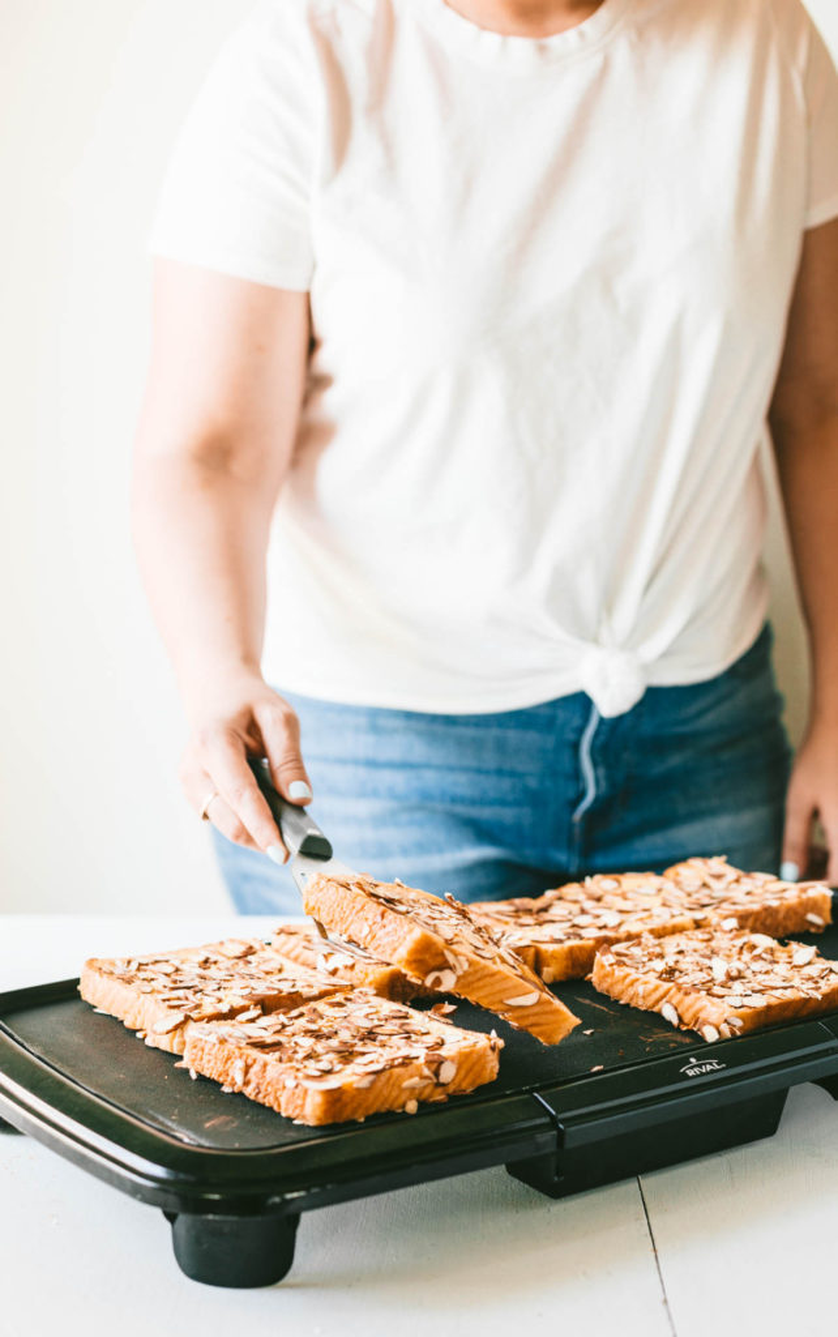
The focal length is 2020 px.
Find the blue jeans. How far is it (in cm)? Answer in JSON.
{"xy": [541, 790], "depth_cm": 134.5}
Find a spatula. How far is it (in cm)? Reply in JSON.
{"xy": [302, 844], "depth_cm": 105.7}
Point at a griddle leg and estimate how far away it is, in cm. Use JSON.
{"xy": [234, 1247], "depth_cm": 86.4}
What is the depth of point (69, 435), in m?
1.793
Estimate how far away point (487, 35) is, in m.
1.288
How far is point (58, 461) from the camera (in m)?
1.801
